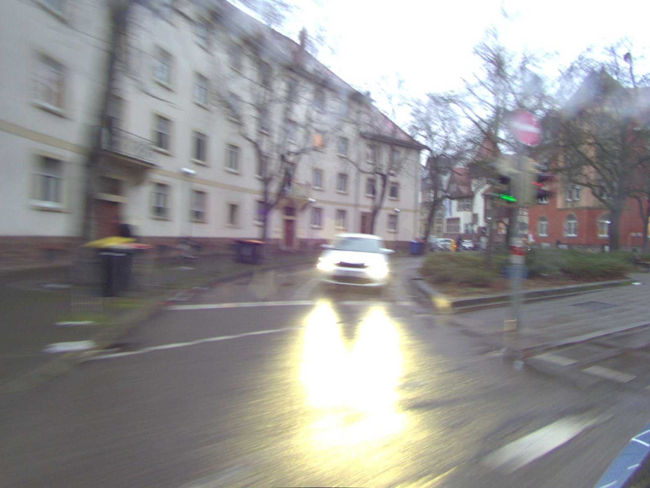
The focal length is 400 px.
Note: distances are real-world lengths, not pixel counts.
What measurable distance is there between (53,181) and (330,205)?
22.1 metres

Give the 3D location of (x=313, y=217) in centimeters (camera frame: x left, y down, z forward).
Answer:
(95, -204, 3284)

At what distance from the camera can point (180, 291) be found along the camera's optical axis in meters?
9.96

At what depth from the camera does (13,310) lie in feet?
22.0

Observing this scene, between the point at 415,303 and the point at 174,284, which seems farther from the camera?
the point at 174,284

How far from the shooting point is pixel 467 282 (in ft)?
38.7

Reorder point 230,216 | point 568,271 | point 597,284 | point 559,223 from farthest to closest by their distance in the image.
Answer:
point 559,223 → point 230,216 → point 568,271 → point 597,284

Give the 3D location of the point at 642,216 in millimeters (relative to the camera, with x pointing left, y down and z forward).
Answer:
(-34143, -2813, 43785)

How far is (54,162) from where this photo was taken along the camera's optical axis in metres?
13.2

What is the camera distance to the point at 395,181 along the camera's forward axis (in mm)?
38770

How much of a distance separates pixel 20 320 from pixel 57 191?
28.9ft

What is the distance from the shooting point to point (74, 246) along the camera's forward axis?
9.28 metres

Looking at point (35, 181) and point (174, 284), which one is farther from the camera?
point (35, 181)

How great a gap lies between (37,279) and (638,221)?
175 ft

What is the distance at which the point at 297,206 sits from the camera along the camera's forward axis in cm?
3045

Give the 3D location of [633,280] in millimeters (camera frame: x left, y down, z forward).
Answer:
(-10610, 1208, 13980)

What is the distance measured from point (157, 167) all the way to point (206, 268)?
638 centimetres

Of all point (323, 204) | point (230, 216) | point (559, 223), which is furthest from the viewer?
point (559, 223)

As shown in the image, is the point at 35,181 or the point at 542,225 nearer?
the point at 35,181

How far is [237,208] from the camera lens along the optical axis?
25.1m

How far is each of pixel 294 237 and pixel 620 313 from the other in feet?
76.4

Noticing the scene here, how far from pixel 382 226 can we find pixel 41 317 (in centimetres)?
3316

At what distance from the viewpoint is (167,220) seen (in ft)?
63.7
